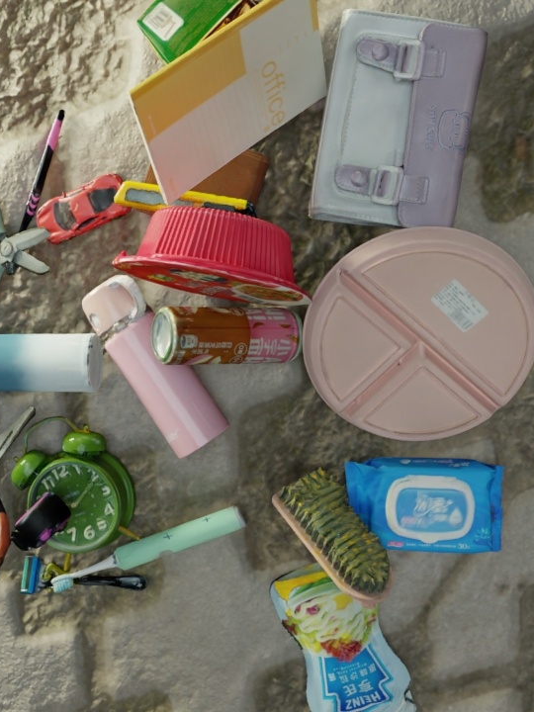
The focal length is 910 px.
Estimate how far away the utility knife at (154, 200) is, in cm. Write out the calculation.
Edges: (116, 192), (255, 212)
Physical size parallel to the image plane: about 14.5 cm
Size in the image = sqrt((255 - 116)^2 + (212 - 192)^2) = 140 px
Distance = focal length * physical size / size in the image = 910 * 14.5 / 140 = 94.2 cm
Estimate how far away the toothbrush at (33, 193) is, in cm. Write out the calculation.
Edges: (62, 109), (10, 274)
Physical size parallel to the image plane: about 18.9 cm
Size in the image = sqrt((62 - 10)^2 + (274 - 109)^2) = 173 px
Distance = focal length * physical size / size in the image = 910 * 18.9 / 173 = 99.4 cm
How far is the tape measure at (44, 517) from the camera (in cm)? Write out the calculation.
Edges: (17, 547), (64, 501)
Physical size parallel to the image plane: about 6.8 cm
Size in the image = sqrt((64 - 17)^2 + (547 - 501)^2) = 66 px
Distance = focal length * physical size / size in the image = 910 * 6.8 / 66 = 93.8 cm
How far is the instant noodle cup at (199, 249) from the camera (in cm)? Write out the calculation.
Edges: (114, 259), (309, 299)
Physical size parallel to the image plane: about 19.3 cm
Size in the image = sqrt((309 - 114)^2 + (299 - 259)^2) = 199 px
Distance = focal length * physical size / size in the image = 910 * 19.3 / 199 = 88.3 cm
